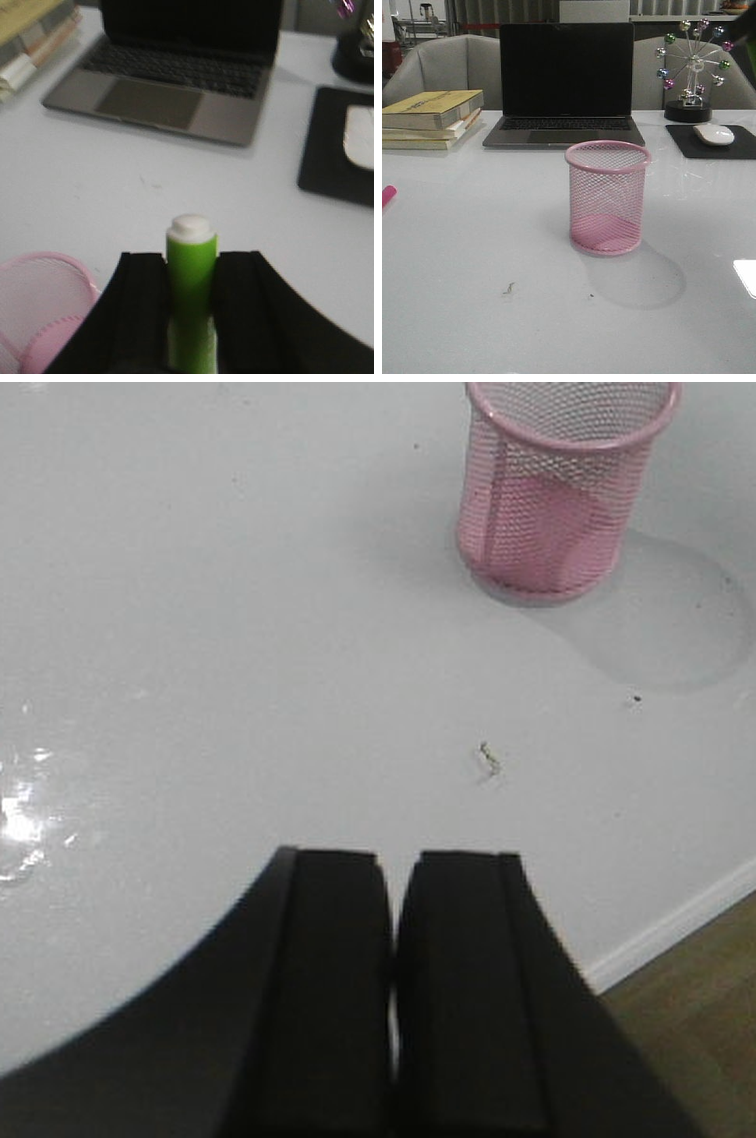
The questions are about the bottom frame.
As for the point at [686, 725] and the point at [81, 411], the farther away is the point at [81, 411].
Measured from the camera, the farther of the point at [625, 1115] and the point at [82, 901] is the point at [82, 901].
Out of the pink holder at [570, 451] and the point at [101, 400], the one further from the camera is the point at [101, 400].
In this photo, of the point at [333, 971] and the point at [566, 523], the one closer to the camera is the point at [333, 971].
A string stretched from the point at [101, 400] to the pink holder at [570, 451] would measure 28.4 centimeters.
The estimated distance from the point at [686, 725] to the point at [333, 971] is 35.0 centimeters.
